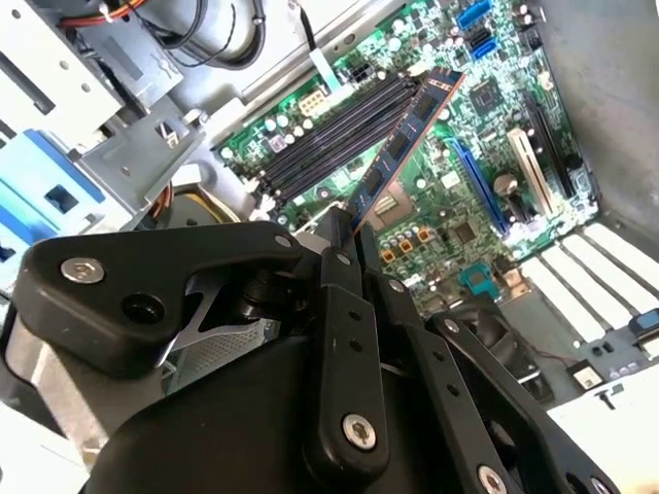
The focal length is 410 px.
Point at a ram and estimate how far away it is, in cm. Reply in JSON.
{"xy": [407, 128], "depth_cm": 14.8}
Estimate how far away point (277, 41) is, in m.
0.298
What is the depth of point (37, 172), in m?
0.168
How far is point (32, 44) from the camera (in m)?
0.154
